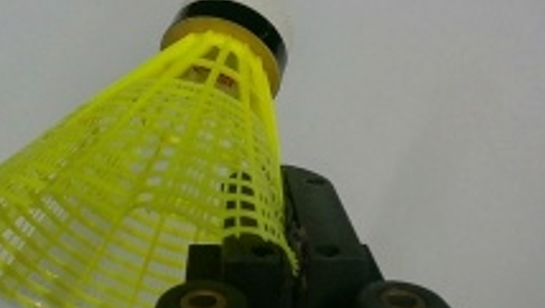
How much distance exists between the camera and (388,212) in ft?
0.927

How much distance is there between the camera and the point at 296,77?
11.94 inches

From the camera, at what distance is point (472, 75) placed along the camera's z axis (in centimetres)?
30.9

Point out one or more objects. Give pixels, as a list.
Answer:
- yellow plastic mesh shuttlecock [138, 215]

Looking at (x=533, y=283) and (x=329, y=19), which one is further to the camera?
(x=329, y=19)

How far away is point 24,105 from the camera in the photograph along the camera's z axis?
290mm

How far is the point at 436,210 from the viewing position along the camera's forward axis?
0.284m

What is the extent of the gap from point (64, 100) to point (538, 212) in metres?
0.251

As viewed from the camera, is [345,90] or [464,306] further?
[345,90]

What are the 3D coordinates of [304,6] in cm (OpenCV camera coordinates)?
(1.7, -8.1, 31.7)

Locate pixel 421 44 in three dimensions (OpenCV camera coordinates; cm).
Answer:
(7.9, -5.8, 31.3)

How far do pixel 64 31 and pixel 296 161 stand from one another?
0.487ft

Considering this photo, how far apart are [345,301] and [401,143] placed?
22.1 cm

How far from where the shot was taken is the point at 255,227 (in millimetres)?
89

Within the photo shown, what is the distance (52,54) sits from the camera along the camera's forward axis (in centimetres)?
30.1

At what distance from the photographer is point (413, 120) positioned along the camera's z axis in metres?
0.299
